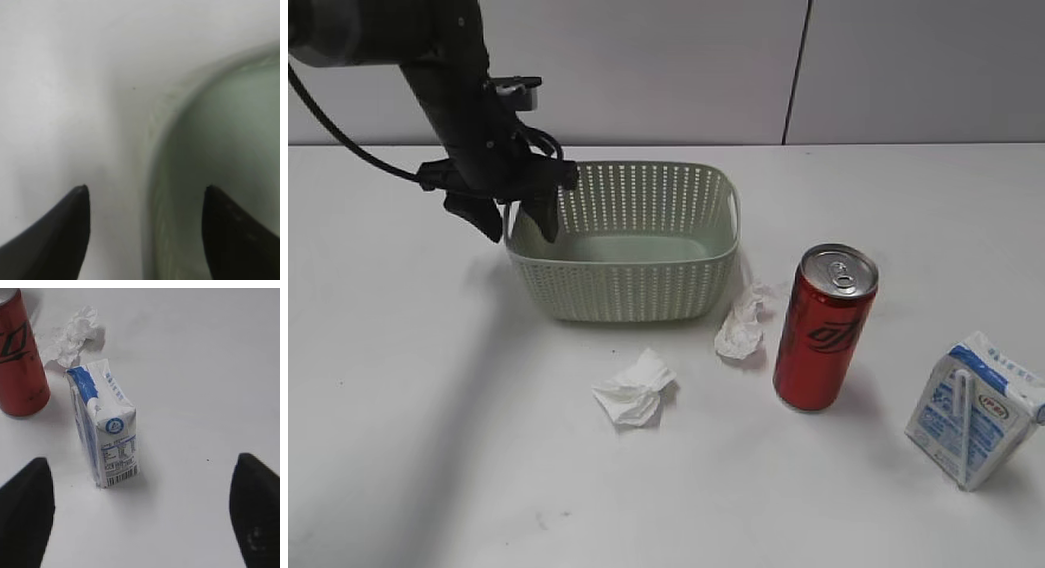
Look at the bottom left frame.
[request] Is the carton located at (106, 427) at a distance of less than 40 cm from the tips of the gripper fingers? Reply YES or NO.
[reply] YES
